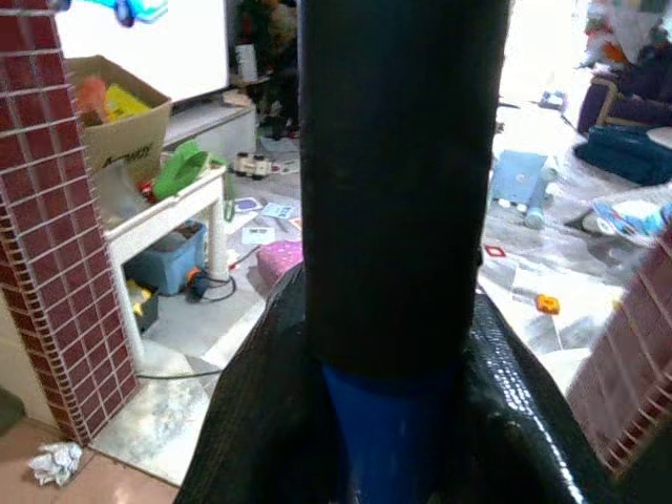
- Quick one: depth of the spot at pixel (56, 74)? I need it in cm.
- 64.2 cm
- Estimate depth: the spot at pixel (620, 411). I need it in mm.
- 519 mm
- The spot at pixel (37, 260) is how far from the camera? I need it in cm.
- 68.5 cm
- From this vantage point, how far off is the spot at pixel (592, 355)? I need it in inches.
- 24.8 in
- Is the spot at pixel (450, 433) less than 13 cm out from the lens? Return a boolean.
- true
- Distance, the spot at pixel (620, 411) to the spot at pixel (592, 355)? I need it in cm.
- 12.1 cm
